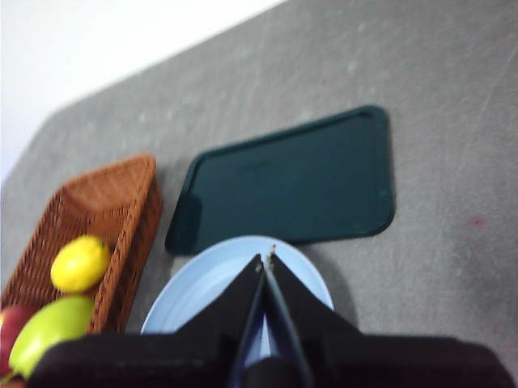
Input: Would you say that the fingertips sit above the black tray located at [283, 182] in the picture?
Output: No
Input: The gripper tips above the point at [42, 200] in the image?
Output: No
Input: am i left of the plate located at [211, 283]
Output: No
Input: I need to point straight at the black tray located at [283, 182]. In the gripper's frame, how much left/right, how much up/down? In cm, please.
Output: Right 2.0 cm, then down 6.3 cm
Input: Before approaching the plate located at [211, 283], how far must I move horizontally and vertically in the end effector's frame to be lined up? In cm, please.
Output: Left 5.6 cm, then down 14.9 cm
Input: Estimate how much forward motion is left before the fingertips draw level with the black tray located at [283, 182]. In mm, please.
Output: 277 mm
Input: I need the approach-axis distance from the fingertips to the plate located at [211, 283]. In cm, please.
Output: 21.0 cm
